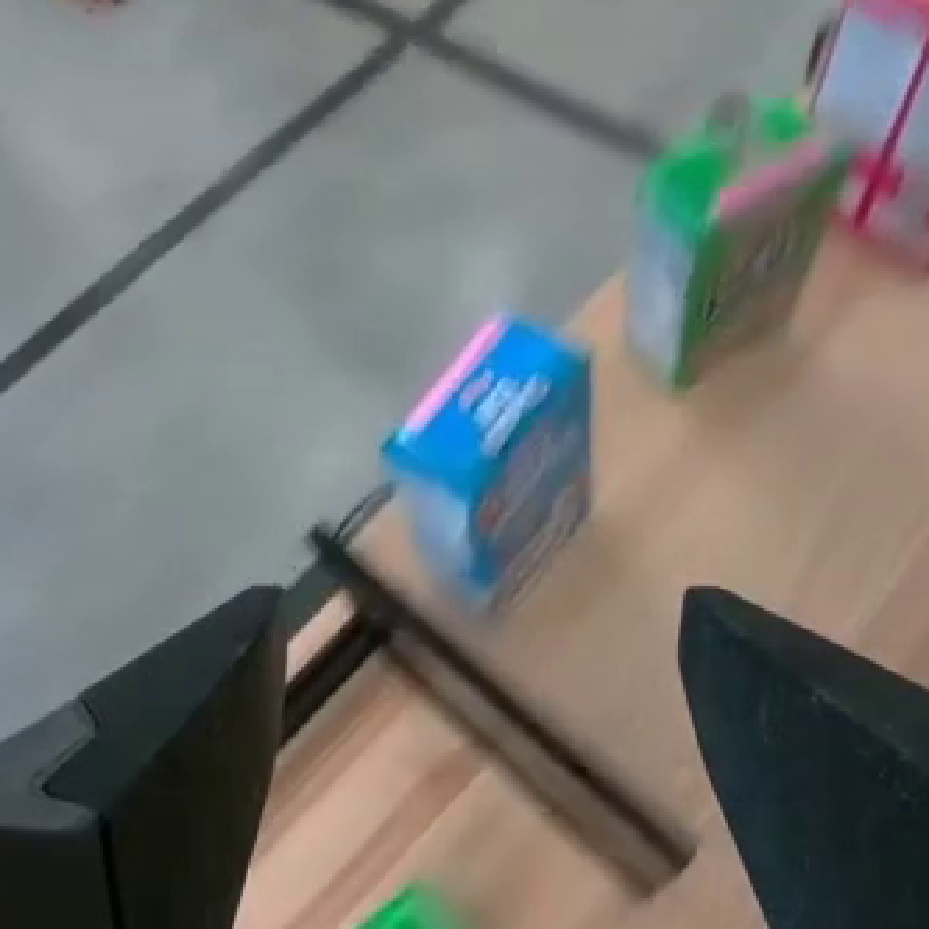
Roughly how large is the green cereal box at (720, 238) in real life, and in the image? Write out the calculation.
Actual size ≈ 12.8 cm
Edges: (660, 374), (783, 99)
Size in the image = √((783 − 660)² + (374 − 99)²) = 301 px
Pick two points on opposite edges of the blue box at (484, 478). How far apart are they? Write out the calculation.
Actual size ≈ 9.8 cm
Edges: (422, 551), (587, 359)
Size in the image = √((587 − 422)² + (551 − 359)²) = 253 px
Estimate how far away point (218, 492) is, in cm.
168.1
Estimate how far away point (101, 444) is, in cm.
177.6
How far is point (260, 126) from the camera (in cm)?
214.4
